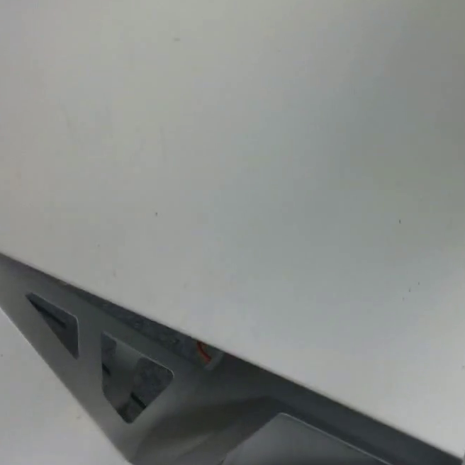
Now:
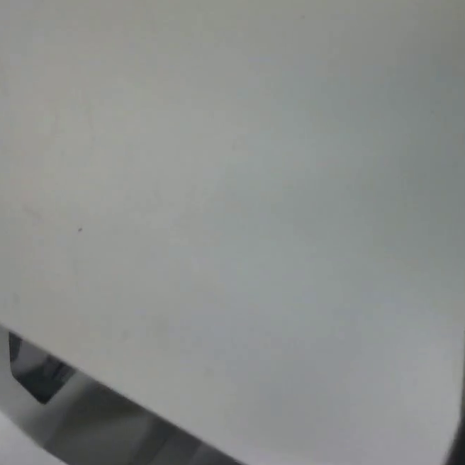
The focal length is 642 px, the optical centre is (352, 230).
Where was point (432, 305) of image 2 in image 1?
[376, 222]
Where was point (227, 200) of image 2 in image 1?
[249, 177]
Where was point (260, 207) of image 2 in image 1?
[269, 177]
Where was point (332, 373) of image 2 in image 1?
[322, 283]
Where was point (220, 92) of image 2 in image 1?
[242, 109]
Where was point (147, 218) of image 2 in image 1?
[202, 198]
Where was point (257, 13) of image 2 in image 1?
[260, 60]
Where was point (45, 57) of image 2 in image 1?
[141, 106]
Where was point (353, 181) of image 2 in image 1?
[322, 150]
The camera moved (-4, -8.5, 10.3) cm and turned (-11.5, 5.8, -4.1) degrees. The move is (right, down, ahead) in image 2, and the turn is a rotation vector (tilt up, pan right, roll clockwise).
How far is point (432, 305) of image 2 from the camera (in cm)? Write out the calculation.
Same point in image 1: (376, 222)
Lens distortion: small
Corrected for the turn = (376, 222) rotated by (11.5, -5.8, 4.1) degrees = (316, 90)
Disparity in y = 90 - 305 = -215 px
Pixels from centre = 90 - 230 = -140 px
Depth = (focal length * move down - pixels from centre * move ahead) / disparity = (642 * (-8.5) - (-140) * 10.3) / (-215) = (-5457 - (-1442)) / (-215) = -4015 / (-215) = 18.7 cm
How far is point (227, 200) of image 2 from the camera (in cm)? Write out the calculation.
Same point in image 1: (249, 177)
Lens distortion: small
Corrected for the turn = (249, 177) rotated by (11.5, -5.8, 4.1) degrees = (184, 30)
Disparity in y = 30 - 200 = -170 px
Pixels from centre = 30 - 230 = -200 px
Depth = (focal length * move down - pixels from centre * move ahead) / disparity = (642 * (-8.5) - (-200) * 10.3) / (-170) = (-5457 - (-2060)) / (-170) = -3397 / (-170) = 20.0 cm
